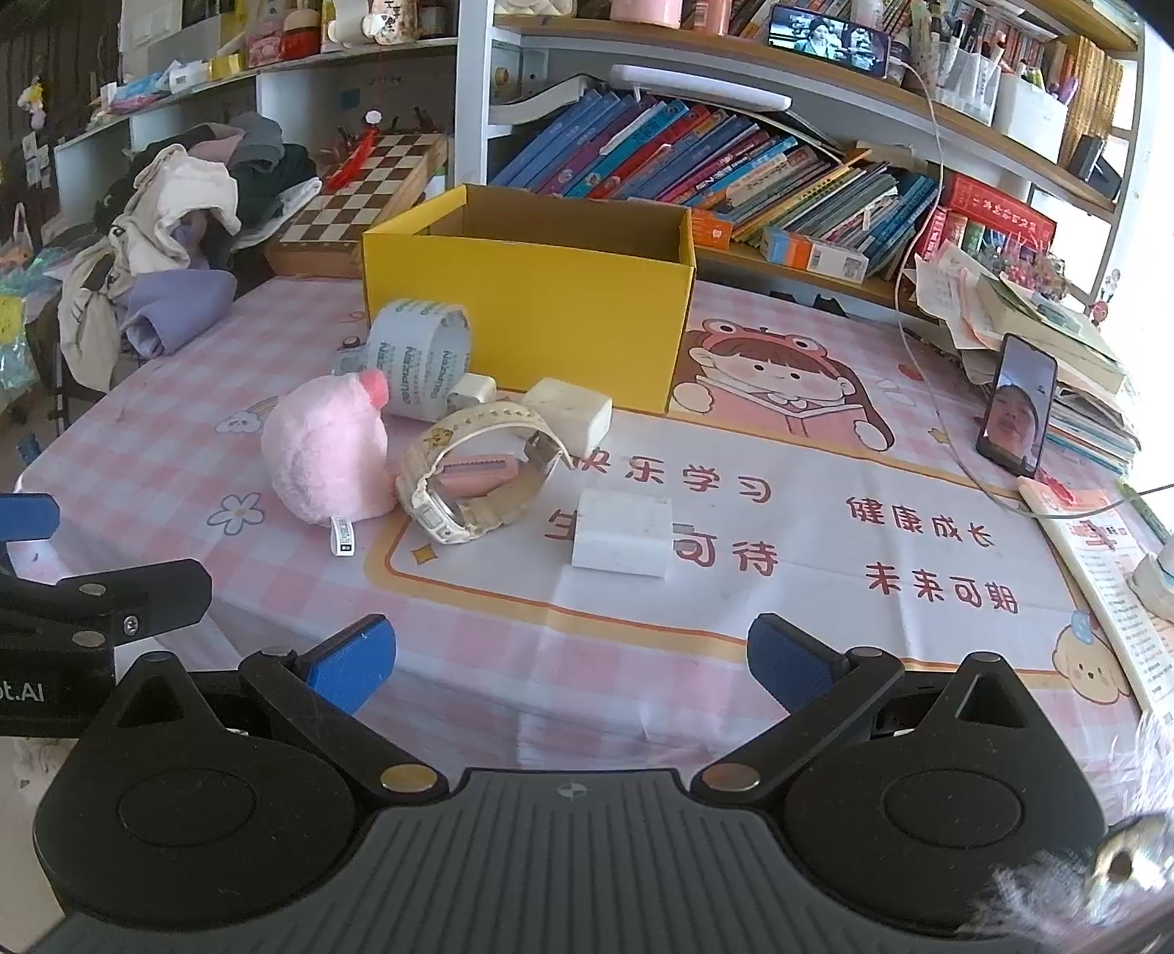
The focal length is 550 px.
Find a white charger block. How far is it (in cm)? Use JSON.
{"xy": [624, 533], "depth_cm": 27.2}
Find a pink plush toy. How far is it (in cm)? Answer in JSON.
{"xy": [327, 456], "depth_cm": 25.4}
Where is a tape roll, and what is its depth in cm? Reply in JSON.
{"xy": [423, 360], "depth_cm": 31.8}
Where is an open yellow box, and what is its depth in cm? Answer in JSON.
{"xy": [536, 316], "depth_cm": 36.6}
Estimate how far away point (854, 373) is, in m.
0.501
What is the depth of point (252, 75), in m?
0.598
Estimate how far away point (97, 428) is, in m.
0.344
